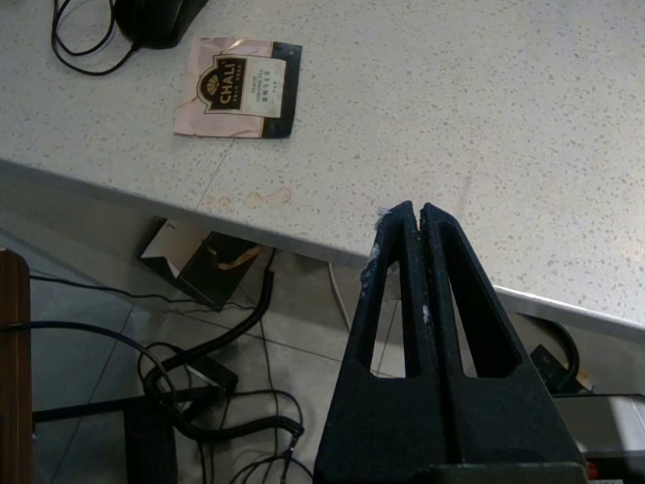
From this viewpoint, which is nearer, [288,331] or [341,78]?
[341,78]

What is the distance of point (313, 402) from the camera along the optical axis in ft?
3.77

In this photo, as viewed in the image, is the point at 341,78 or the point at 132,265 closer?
the point at 341,78

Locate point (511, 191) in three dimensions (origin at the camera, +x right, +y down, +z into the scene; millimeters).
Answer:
(140, -37, 363)

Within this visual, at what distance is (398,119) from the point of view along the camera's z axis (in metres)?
0.39

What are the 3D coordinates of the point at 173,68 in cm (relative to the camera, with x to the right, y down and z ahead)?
(-11.9, -14.1, 42.8)

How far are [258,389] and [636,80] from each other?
0.99m

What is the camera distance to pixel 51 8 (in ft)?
1.51

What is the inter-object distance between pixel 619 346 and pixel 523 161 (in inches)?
37.78

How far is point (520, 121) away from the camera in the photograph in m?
0.38

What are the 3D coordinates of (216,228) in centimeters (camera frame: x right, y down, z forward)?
(-7.9, -1.0, 39.9)

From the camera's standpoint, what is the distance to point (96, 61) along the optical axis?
438 millimetres

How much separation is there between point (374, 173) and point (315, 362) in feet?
2.85

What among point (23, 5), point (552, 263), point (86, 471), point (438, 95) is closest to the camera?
point (552, 263)

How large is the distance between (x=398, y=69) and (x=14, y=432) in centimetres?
41.5

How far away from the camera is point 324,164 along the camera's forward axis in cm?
38.5

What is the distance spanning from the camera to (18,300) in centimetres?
44.3

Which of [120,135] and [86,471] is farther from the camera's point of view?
[86,471]

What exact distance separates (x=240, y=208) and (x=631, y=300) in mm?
281

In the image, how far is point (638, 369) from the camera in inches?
42.94

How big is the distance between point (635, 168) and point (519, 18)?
0.16 metres

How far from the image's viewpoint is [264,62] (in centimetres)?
41.1

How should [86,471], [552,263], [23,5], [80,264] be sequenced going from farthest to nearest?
[86,471] → [80,264] → [23,5] → [552,263]
